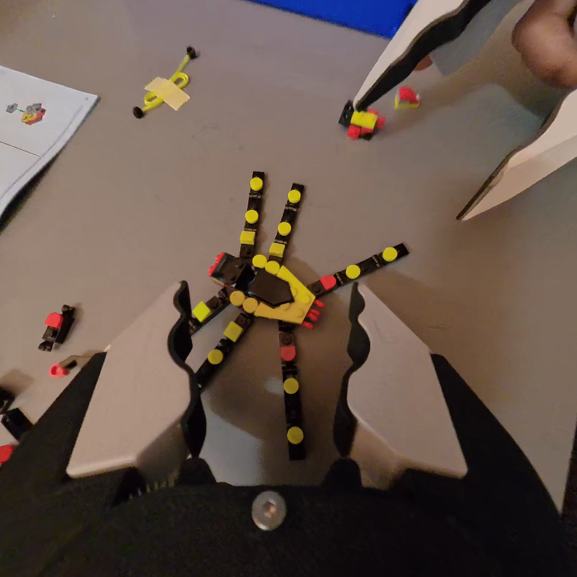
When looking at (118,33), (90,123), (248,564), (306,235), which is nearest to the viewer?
(248,564)

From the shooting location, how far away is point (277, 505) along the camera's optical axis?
1.92 inches

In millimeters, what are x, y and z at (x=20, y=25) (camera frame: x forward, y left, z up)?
(250, 223, 216)

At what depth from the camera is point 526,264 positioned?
0.187 m

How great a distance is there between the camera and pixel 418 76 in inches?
9.45

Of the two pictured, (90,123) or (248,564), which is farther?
(90,123)

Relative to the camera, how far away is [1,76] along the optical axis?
0.229m

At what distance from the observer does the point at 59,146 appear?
0.206 meters

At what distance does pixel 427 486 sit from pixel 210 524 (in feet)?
0.137

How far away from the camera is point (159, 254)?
18.1 centimetres

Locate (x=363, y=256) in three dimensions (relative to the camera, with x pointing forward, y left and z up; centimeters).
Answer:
(18.5, -4.6, 1.8)

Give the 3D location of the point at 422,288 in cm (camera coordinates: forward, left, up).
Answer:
(17.9, -8.0, -0.2)

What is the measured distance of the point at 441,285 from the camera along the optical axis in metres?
0.180

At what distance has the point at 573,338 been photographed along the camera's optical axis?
171 millimetres

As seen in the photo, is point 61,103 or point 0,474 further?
point 61,103

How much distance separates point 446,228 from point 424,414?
0.512 feet

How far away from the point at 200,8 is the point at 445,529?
0.361 meters

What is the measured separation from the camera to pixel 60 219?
0.615 feet

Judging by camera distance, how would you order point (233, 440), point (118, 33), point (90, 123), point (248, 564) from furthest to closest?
point (118, 33)
point (90, 123)
point (233, 440)
point (248, 564)

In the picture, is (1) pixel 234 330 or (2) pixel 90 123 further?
(2) pixel 90 123

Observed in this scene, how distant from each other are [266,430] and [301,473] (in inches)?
1.07

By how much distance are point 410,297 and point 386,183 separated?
8.1 cm
